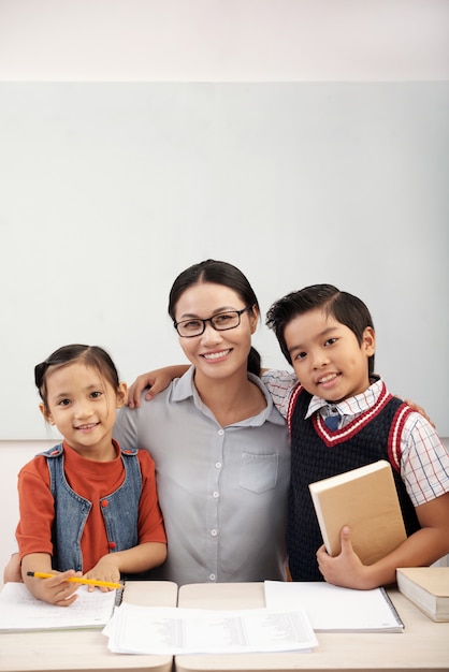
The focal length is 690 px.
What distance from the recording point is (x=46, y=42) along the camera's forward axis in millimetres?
3080

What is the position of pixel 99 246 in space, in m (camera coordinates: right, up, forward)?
(-0.56, 0.40, 3.09)

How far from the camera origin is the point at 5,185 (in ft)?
10.1

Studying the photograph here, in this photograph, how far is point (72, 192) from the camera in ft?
10.1

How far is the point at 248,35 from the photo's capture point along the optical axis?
10.1ft

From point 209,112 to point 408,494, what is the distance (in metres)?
2.17

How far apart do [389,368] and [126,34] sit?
6.20 ft

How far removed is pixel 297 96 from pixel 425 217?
0.79 metres

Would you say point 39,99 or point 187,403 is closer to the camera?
point 187,403

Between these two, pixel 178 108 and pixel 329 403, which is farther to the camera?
pixel 178 108

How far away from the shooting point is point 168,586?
1361mm

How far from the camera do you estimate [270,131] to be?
309cm

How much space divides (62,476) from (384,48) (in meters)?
2.51

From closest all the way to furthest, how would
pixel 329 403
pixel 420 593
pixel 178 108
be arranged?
pixel 420 593 → pixel 329 403 → pixel 178 108

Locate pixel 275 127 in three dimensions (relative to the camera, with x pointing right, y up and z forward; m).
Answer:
(0.23, 0.93, 3.09)

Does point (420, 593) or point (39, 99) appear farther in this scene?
point (39, 99)

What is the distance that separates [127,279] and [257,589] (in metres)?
1.96

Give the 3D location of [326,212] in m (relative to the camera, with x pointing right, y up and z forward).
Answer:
(0.45, 0.55, 3.10)

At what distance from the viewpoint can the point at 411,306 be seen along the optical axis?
10.2 ft

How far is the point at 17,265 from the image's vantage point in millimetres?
3078

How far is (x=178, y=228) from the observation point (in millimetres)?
3086

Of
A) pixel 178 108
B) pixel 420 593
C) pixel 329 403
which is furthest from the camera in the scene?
pixel 178 108

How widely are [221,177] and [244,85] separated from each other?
0.42m
